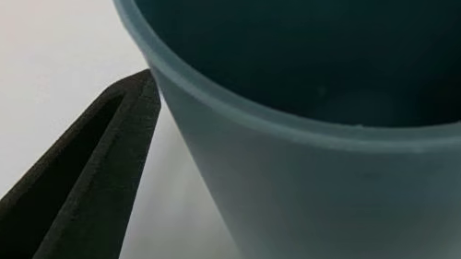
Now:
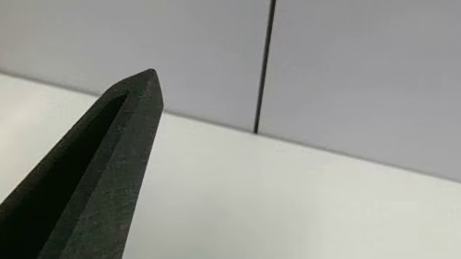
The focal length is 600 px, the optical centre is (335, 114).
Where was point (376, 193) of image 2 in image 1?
out of view
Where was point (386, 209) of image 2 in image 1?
out of view
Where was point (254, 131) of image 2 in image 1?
out of view
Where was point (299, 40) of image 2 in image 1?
out of view
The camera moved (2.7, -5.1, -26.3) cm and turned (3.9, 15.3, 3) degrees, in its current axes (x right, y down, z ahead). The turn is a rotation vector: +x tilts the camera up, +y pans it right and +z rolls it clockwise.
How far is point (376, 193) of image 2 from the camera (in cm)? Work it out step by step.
In image 1: out of view, so can't triangulate
Depth ≈ 48.5 cm
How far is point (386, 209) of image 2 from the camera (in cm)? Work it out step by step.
In image 1: out of view, so can't triangulate
Depth ≈ 47.7 cm
